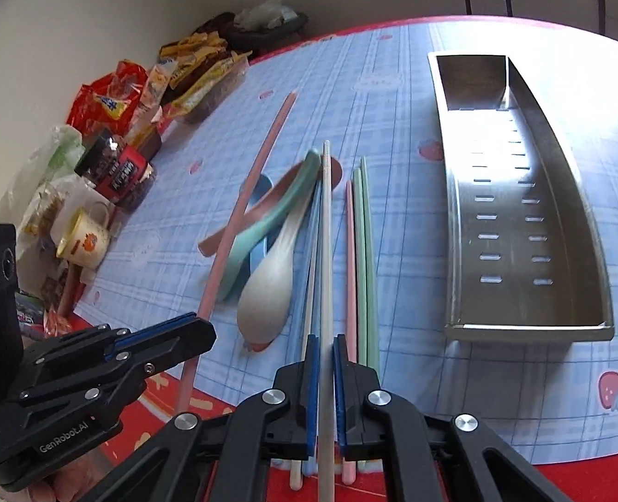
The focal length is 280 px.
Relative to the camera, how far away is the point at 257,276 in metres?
0.203

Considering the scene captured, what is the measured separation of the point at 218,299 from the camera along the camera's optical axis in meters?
0.233

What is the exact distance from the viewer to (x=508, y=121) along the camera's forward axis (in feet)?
0.646

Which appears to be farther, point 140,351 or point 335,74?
point 335,74

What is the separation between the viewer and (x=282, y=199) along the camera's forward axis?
0.233 meters

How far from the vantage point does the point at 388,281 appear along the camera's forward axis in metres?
0.183

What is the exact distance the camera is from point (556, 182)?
5.63 inches

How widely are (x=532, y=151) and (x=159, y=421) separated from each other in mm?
416

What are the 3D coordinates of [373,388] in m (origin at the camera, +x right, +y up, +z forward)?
(0.021, -0.045, 0.085)

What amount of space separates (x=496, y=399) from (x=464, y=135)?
210 mm

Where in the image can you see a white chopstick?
(326, 248)

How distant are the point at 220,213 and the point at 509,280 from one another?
277 mm

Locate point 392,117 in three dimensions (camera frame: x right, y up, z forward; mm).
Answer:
(83, 137, 258)

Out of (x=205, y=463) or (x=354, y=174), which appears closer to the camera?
(x=205, y=463)

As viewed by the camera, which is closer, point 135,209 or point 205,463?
point 205,463

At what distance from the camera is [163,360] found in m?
0.109

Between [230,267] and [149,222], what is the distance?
241 mm

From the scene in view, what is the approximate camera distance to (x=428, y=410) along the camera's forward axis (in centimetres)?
13.4
